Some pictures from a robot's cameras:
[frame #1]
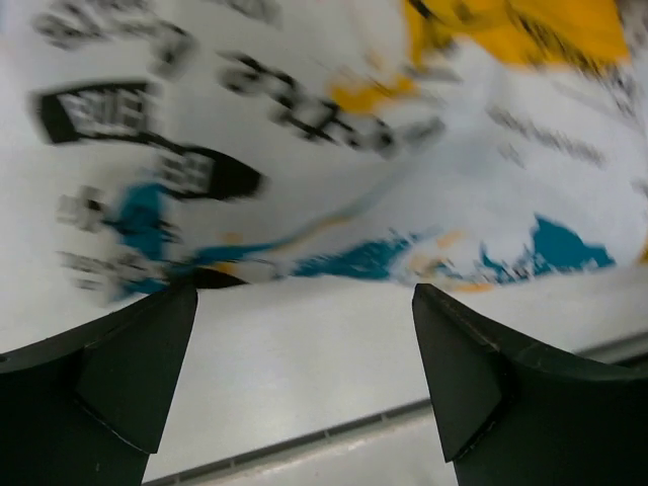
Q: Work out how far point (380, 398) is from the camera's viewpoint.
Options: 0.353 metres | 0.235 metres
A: 0.353 metres
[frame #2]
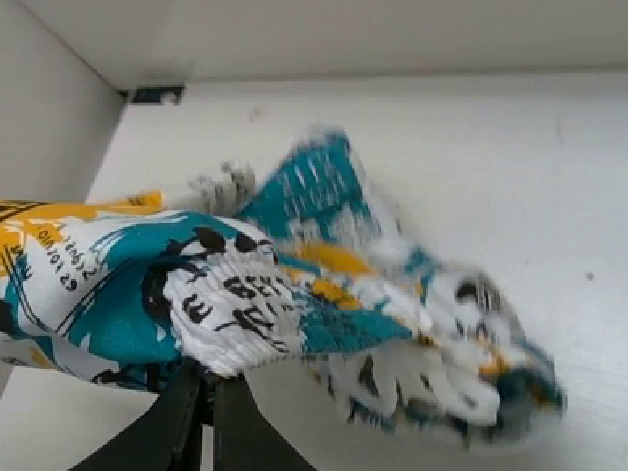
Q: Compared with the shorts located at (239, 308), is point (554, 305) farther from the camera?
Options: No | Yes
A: Yes
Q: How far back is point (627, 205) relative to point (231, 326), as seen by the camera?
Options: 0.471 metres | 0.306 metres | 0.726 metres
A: 0.471 metres
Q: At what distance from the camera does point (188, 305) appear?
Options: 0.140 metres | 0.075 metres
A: 0.140 metres
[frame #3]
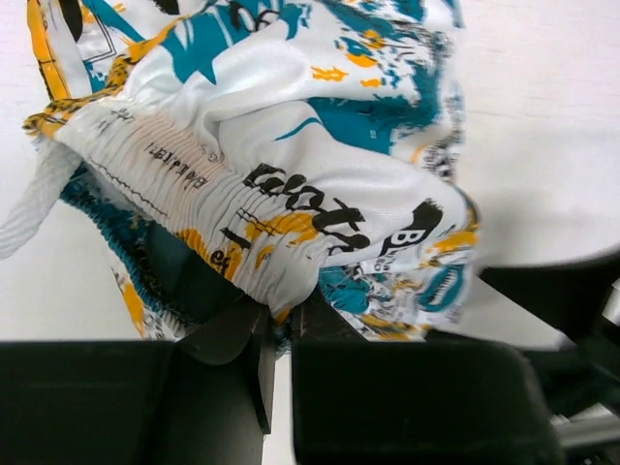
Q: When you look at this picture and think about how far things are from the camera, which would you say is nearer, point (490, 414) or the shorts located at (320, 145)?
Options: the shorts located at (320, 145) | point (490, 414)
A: point (490, 414)
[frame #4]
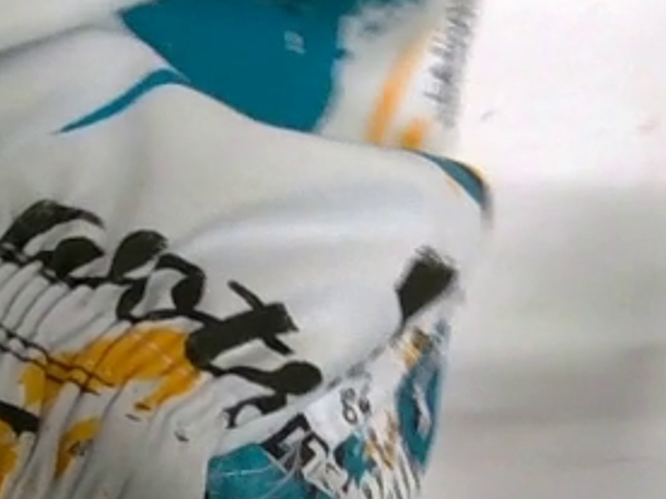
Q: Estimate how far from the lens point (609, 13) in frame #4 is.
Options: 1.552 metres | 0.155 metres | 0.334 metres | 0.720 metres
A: 0.334 metres
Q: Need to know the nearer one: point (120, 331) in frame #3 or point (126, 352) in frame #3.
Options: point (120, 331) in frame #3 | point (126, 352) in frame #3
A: point (126, 352) in frame #3
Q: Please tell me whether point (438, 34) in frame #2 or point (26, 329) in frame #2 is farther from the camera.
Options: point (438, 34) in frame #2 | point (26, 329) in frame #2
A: point (438, 34) in frame #2
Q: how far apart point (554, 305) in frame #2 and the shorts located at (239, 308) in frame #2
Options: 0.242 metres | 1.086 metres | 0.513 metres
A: 0.513 metres
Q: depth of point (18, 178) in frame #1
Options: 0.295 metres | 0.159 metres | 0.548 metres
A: 0.159 metres
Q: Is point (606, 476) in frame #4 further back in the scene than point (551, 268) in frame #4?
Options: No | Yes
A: Yes
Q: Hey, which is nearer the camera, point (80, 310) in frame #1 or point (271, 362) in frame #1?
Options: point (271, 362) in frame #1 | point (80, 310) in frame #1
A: point (80, 310) in frame #1
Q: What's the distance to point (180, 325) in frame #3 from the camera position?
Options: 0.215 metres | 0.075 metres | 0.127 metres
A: 0.127 metres
